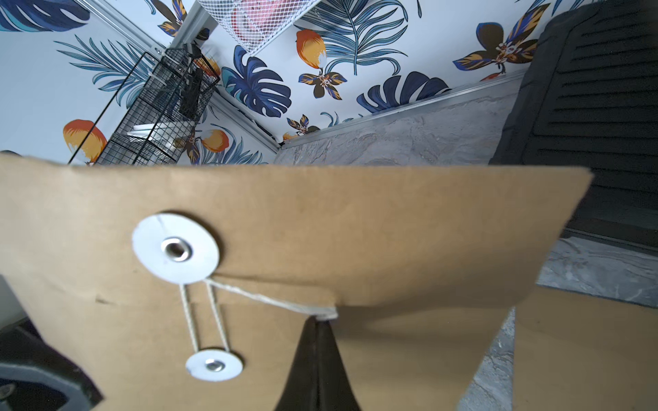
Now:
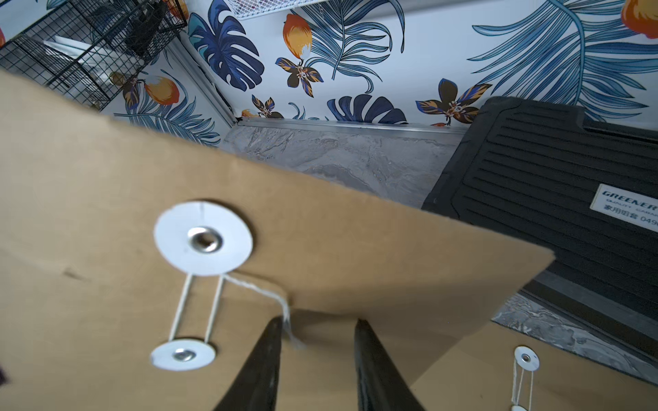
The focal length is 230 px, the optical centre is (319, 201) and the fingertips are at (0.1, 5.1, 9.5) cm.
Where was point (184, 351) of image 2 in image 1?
[214, 362]
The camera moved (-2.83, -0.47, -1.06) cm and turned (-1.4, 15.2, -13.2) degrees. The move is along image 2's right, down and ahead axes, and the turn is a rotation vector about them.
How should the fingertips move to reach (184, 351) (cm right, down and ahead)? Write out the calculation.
Same point in image 1: (214, 362)
Lens distortion: small
Without the rotation = (214, 362) rotated by (1.4, -15.2, 13.2) degrees = (88, 345)
Shift in x = 88 - 184 = -96 px
Pixels from centre = 88 - 319 = -231 px
Depth = (focal length × move right - pixels from centre × move ahead) / shift = (230 × (-2.83) - (-231) × (-1.06)) / (-96) = (-650.9 - 244.86) / (-96) = -895.76 / (-96) = 9.3 cm
Right of the camera ≈ -5.4 cm
Down from the camera ≈ 5.7 cm
Offset = (right, down, depth) - fingertips = (-5.4, 5.7, 9.3) - (0.1, 5.1, 9.5) = (-5.5, 0.6, -0.2) cm
Between the fingers? no
